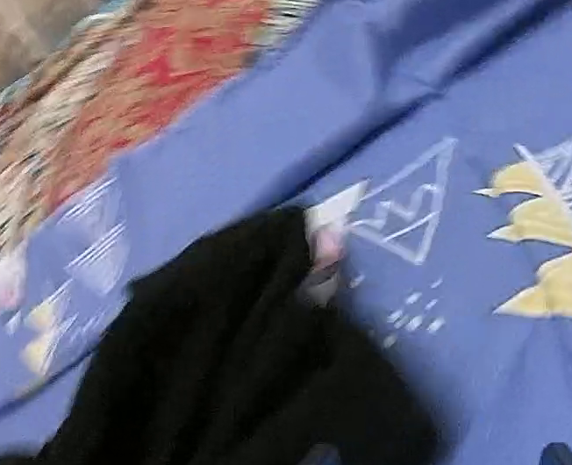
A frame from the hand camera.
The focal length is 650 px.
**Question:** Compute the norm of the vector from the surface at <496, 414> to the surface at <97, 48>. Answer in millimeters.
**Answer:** about 683 mm

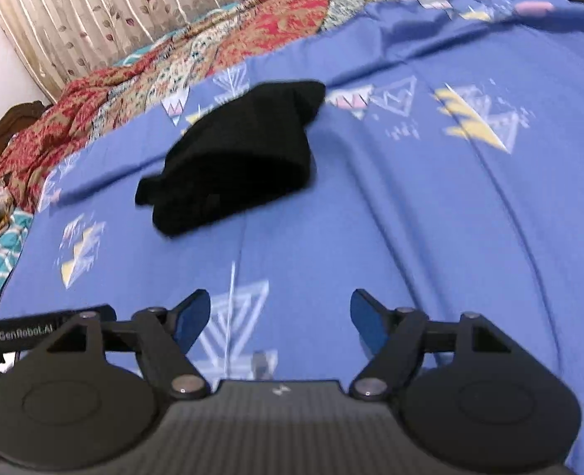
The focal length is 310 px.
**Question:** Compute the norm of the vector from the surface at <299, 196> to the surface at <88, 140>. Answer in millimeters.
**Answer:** about 771 mm

